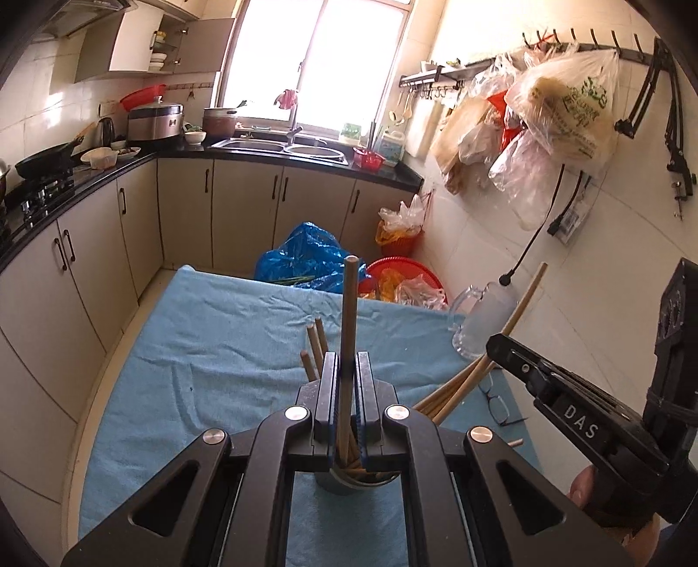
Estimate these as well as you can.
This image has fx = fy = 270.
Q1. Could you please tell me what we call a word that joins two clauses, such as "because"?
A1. A conjunction

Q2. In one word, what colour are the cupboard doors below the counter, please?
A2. Beige

Q3. In this image, which is closer: point (351, 88) or the dark holder cup @ (345, 482)?
A3. The dark holder cup @ (345, 482).

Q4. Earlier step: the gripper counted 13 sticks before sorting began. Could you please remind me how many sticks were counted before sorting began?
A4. 13 sticks

Q5. Report the depth value at the blue cloth @ (210, 349). Report lengths in cm.
A5. Approximately 36.9 centimeters.

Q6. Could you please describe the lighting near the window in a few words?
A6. Very bright and overexposed

Q7. How much is the distance from the blue cloth @ (210, 349) to the dark holder cup @ (345, 482) (cm)?
A7. Approximately 28.0 centimeters.

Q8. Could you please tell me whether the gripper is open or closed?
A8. Nearly closed, around a stick

Q9. How far from the camera would you say point (566, 231) is (cm)?
A9. Approximately 46.4 centimeters.

